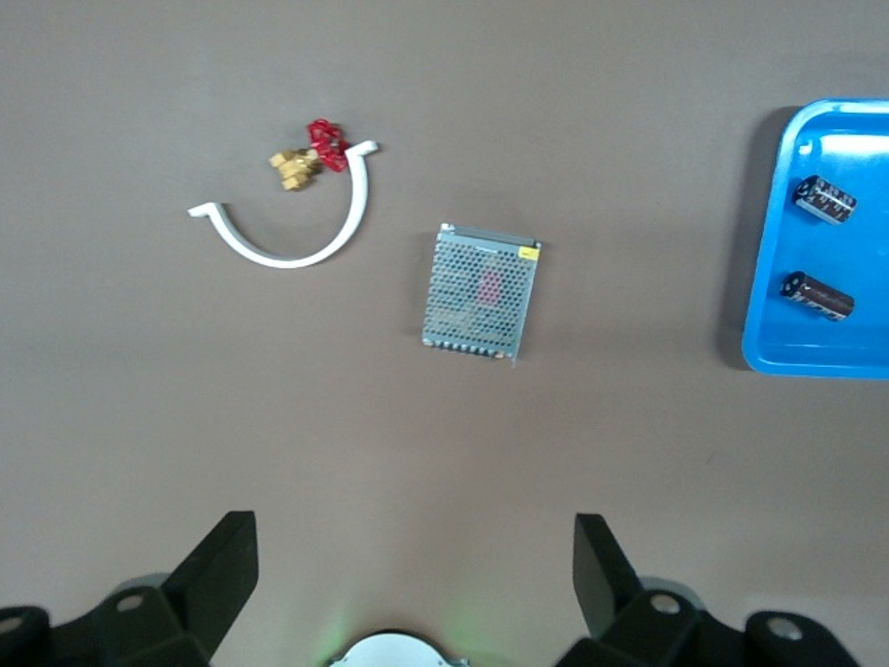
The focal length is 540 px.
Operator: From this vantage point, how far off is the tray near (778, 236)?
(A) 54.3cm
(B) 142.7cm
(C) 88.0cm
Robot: A
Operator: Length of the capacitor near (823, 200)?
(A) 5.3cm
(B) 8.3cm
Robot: A
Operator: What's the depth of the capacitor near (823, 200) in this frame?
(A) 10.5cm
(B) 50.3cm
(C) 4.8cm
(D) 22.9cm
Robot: B
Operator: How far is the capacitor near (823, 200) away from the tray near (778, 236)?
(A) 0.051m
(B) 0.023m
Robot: A
